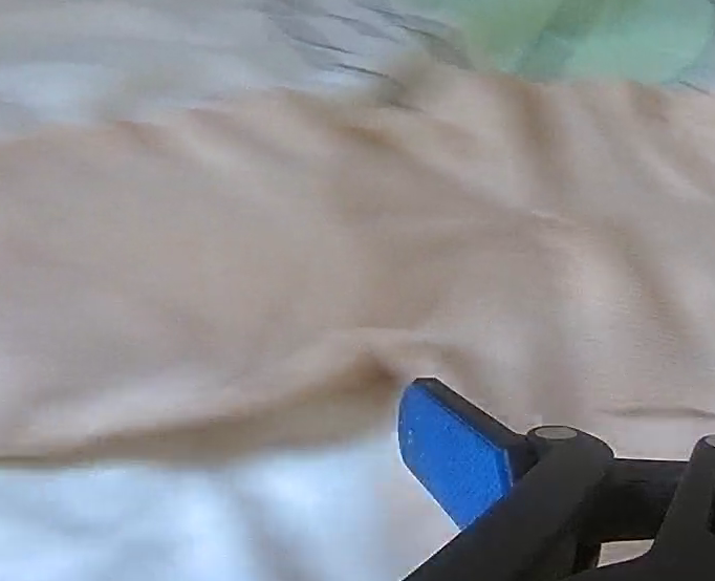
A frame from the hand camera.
- Where along the depth axis is the point at (x=164, y=94), counting from the camera?
Options: 26.4 cm | 18.6 cm
- 26.4 cm
- Give the depth of the point at (x=259, y=353) relative to the camera.
Options: 121.0 cm | 19.9 cm | 66.3 cm | 36.3 cm
- 19.9 cm
- depth from camera for the point at (x=51, y=374)
Options: 70.8 cm | 18.0 cm | 35.7 cm | 140.4 cm
- 18.0 cm
- the point at (x=545, y=551) further than 4 cm from cam
Options: Yes | No
- Yes
